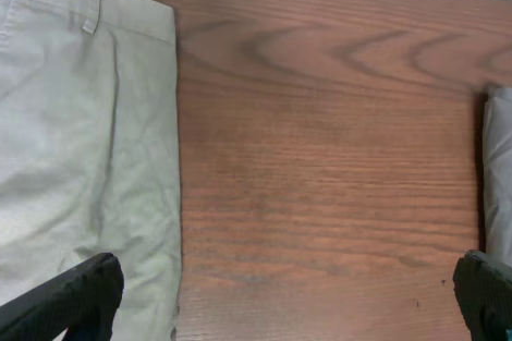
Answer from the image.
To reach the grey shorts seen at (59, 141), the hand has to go left.
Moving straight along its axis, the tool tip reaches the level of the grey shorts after 19.8 cm.
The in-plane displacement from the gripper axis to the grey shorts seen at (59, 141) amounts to 19.7 cm to the left and 5.5 cm down.
